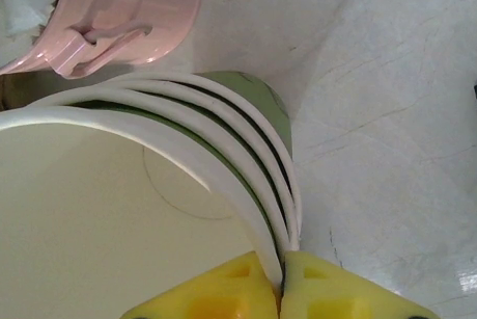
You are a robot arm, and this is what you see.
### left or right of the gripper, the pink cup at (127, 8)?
Left for the pink cup at (127, 8).

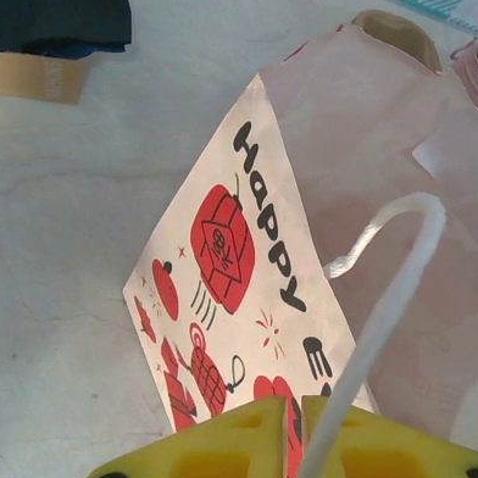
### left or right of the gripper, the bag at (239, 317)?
Left for the bag at (239, 317).

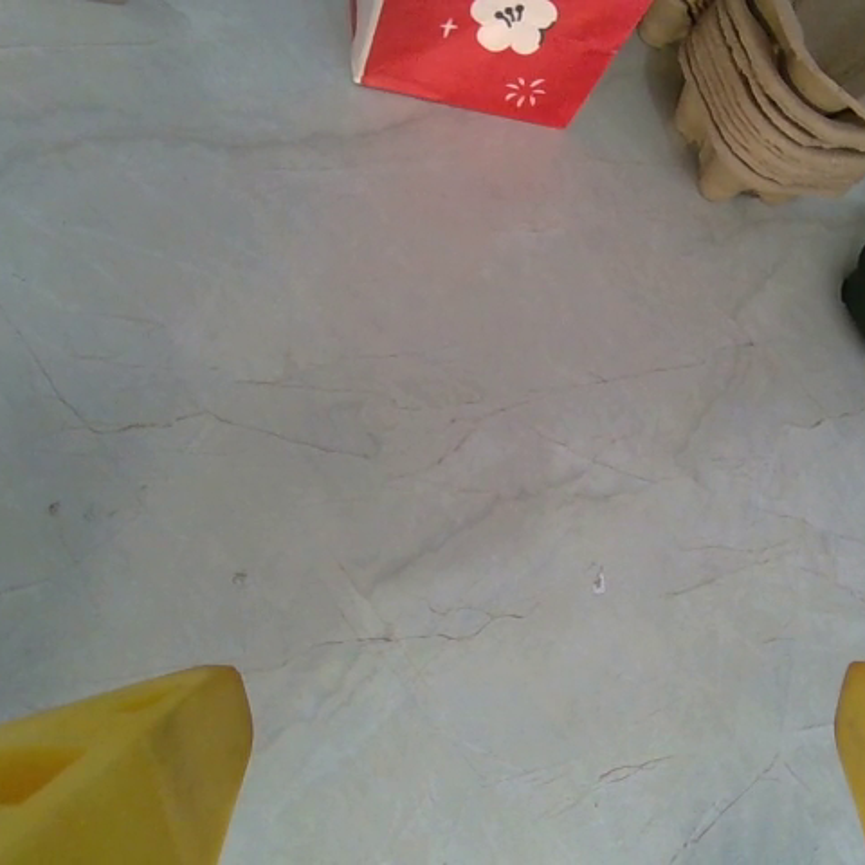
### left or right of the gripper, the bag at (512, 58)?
Left for the bag at (512, 58).

